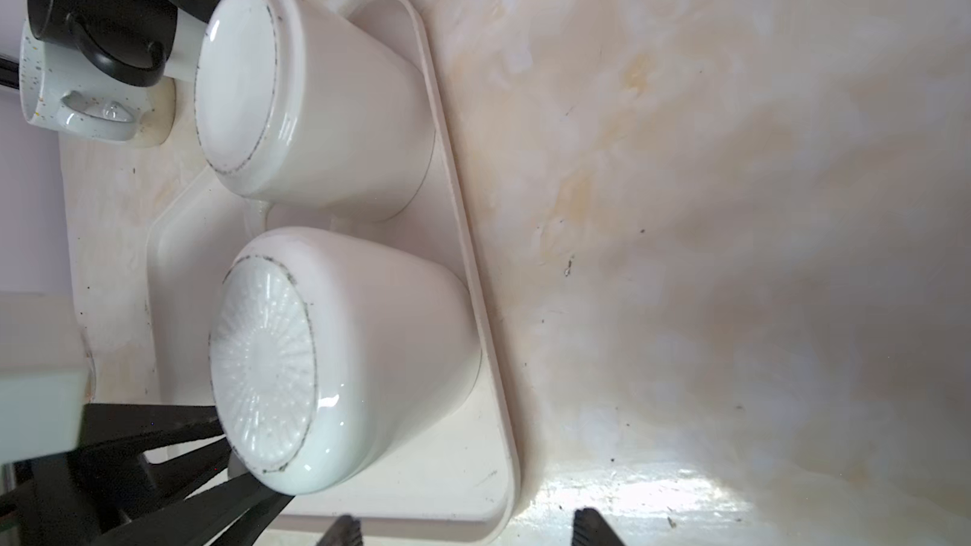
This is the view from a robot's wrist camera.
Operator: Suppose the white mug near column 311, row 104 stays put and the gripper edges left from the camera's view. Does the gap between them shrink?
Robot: yes
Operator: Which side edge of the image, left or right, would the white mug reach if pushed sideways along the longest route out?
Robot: right
